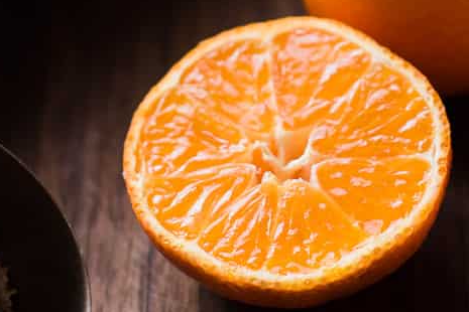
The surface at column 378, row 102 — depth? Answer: roughly 17.6 inches
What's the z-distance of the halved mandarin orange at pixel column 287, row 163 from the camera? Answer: roughly 17.4 inches
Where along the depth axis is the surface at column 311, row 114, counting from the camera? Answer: roughly 17.6 inches
